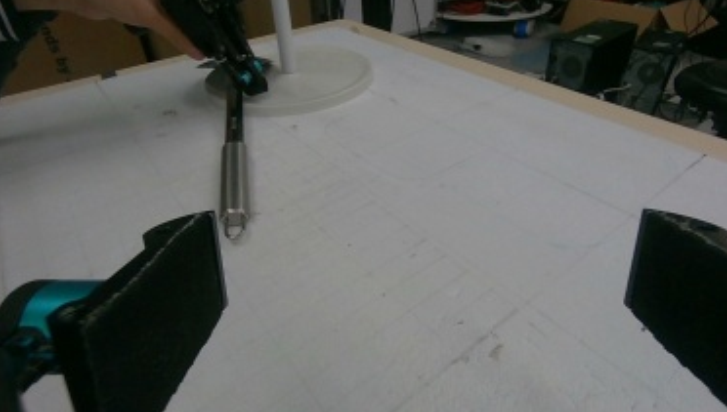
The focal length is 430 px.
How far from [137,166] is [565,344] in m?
0.372

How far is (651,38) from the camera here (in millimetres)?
1575

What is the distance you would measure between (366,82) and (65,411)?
416 millimetres

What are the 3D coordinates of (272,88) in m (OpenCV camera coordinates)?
(-0.105, -0.137, 0.500)

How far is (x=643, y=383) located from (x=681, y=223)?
6.49 inches

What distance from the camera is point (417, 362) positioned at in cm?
21.6

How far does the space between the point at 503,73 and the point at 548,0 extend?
2.976m

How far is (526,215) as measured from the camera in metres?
0.303

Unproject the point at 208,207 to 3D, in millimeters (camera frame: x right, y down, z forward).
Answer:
(-121, 2, 336)

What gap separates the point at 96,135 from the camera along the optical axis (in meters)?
0.451

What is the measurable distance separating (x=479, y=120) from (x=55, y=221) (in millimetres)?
381

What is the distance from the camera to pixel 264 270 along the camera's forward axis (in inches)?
10.89

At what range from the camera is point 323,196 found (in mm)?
339

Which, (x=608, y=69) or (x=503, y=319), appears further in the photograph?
(x=608, y=69)

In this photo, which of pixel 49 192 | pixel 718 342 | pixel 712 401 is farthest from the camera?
pixel 49 192

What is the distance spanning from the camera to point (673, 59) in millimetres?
1450

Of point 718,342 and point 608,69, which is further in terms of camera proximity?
point 608,69

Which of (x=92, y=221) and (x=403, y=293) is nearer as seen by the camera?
(x=403, y=293)

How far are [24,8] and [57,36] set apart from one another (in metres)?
1.586

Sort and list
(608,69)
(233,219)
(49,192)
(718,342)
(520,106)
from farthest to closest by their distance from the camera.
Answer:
(608,69), (520,106), (49,192), (233,219), (718,342)

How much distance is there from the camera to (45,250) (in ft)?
1.007

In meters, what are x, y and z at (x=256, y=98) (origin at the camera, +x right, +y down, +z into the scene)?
(-0.118, -0.120, 0.477)

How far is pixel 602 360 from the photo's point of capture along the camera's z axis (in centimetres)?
20.8
